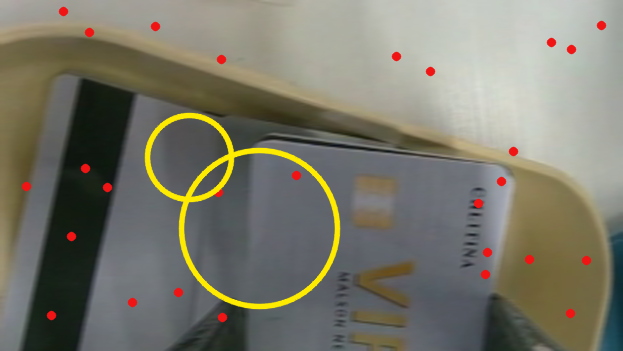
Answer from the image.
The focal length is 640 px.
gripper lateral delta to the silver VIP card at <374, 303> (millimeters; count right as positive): 2
